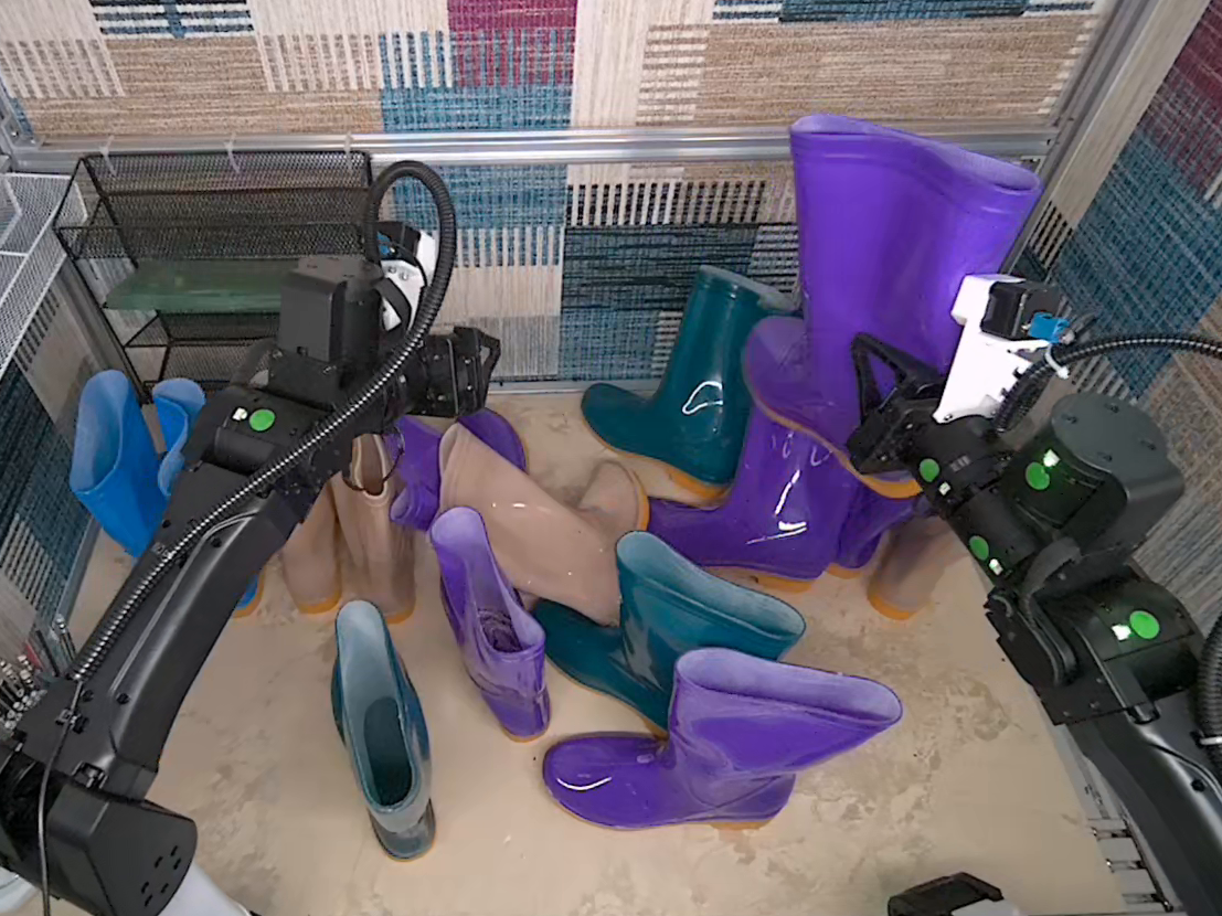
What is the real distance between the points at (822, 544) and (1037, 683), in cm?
51.0
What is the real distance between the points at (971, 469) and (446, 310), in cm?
77.7
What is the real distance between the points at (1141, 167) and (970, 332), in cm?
55.2
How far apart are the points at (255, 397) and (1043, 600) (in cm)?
47.9
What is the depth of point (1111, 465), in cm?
42.7
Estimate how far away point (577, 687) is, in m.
0.93
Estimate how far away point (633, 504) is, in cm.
100.0
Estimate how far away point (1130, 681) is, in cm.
43.5
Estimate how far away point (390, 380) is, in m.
0.47
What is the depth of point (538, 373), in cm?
126.1
